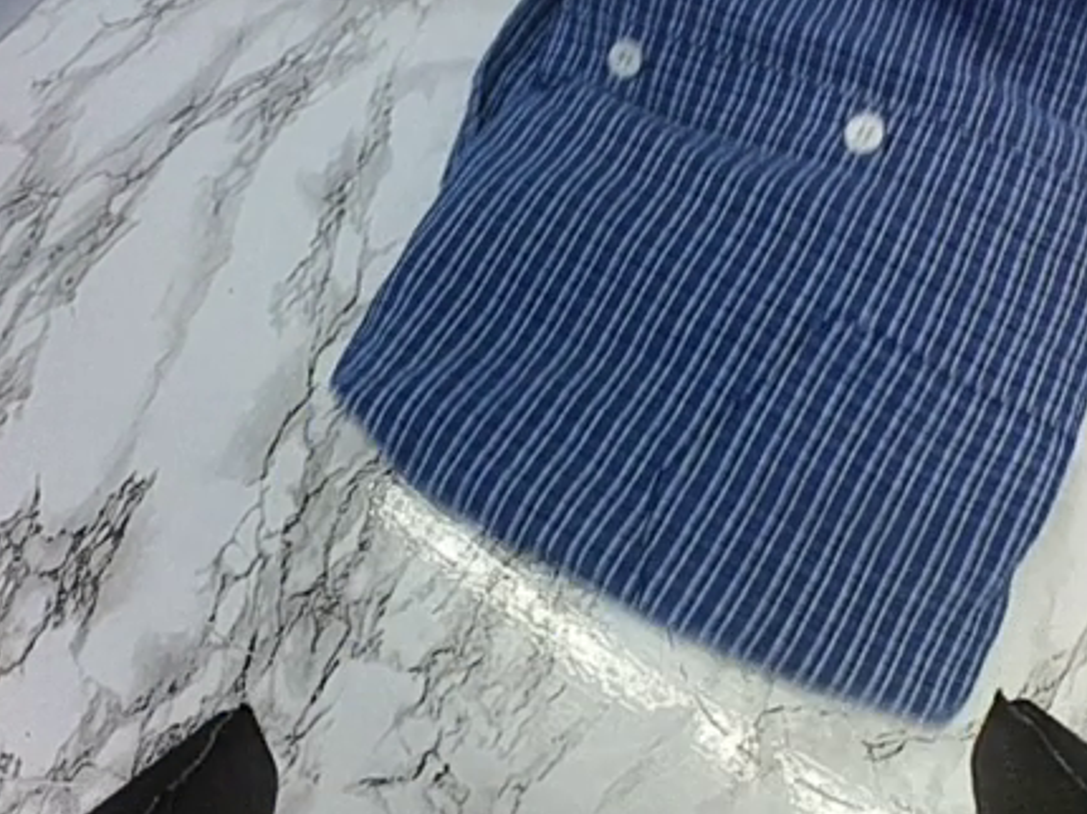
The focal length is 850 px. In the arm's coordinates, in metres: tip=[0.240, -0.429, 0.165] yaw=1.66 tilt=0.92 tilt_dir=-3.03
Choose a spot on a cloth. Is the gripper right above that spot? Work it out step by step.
Cloth: at (741, 322)
Going straight down, the gripper lands at: (645, 752)
Offset right in the picture ≈ 0.034 m
Offset up in the picture ≈ 0.131 m
Picture right, in the arm's axes = (cos(yaw), sin(yaw)) = (cos(1.66), sin(1.66)) = (-0.089, 0.996)
Picture up, in the arm's axes = (-sin(yaw), cos(yaw)) = (-0.996, -0.089)
Move = offset right * picture right + offset up * picture up = 0.034 * (-0.089, 0.996) + 0.131 * (-0.996, -0.089) = (-0.134, 0.022) m
Target = tip + move = (0.240, -0.429) + (-0.134, 0.022) = (0.106, -0.407) m
Distance to move = sqrt((-0.134)^2 + 0.022^2) = 0.136 m
Lined up (within 0.02 m)? 0.136 >= 0.02, so no
